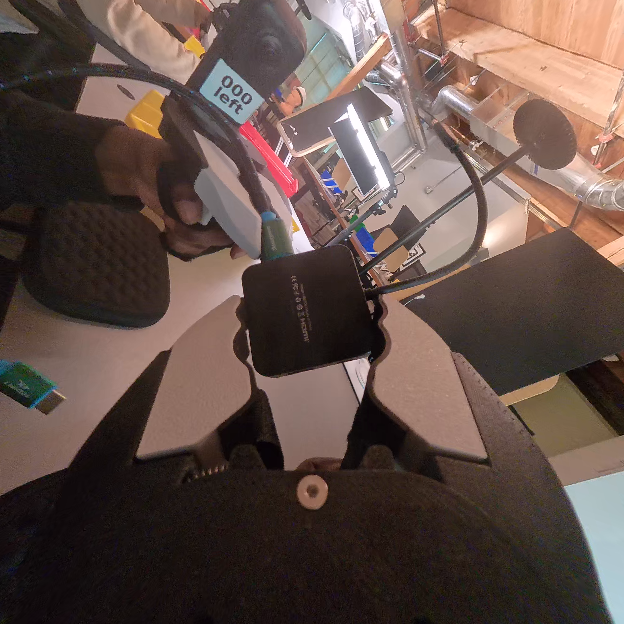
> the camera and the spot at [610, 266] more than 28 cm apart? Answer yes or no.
yes
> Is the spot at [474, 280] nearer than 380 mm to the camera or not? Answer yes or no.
no
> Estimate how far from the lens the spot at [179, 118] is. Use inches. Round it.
About 6 in.
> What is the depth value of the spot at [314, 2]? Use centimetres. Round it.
479 cm, roughly.
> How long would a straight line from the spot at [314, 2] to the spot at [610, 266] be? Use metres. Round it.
Around 7.02 m, point to point.
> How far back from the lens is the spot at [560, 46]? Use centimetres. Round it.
281 cm from the camera.
